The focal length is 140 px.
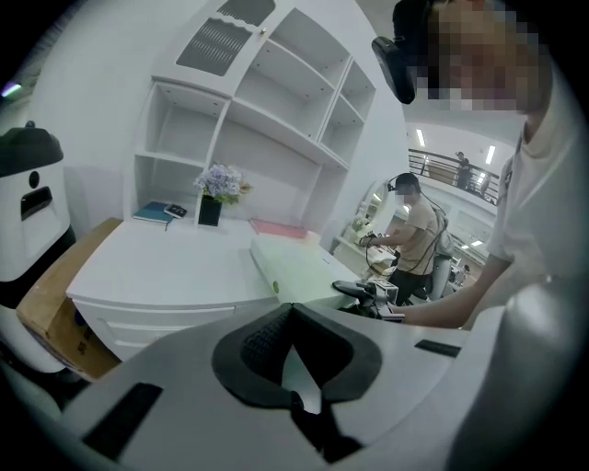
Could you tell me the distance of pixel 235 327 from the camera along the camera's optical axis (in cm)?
6.8

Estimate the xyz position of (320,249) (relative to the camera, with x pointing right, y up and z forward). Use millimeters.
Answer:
(173, -79, 822)

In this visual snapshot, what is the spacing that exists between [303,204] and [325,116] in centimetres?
58.0

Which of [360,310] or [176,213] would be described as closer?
[360,310]

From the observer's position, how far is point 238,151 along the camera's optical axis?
0.622m

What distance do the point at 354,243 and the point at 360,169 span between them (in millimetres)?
707

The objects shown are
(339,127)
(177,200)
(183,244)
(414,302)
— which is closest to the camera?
(183,244)

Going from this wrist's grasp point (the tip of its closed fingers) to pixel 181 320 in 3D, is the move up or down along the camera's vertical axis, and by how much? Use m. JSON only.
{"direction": "down", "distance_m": 0.130}

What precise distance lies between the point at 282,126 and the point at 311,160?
42.5 centimetres

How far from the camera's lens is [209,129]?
0.487m

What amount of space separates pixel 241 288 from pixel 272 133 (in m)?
0.692

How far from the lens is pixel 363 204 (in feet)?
4.437

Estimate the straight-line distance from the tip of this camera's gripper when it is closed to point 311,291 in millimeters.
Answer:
205

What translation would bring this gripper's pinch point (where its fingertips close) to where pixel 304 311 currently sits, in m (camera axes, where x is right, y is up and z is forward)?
(0.001, 0.000, -0.018)

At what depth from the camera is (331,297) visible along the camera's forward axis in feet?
0.970

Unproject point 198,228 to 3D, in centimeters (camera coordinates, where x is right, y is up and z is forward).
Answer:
(-37.8, 3.3, 50.2)

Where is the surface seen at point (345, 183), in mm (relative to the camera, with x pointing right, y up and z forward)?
(326, 324, 785)

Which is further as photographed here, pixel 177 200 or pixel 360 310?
pixel 177 200

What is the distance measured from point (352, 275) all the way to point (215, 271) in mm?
592

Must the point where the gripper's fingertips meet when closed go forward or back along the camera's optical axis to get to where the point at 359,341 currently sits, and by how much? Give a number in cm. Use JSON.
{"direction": "back", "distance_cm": 5.5}

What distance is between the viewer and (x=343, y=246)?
1.310 metres

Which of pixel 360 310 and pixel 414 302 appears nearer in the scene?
pixel 360 310

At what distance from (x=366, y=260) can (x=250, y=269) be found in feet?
3.462

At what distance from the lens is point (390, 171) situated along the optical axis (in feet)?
4.621

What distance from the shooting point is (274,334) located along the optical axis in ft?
0.264

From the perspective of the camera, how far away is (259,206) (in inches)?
32.62

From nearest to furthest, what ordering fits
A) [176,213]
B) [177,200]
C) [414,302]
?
[176,213] → [177,200] → [414,302]
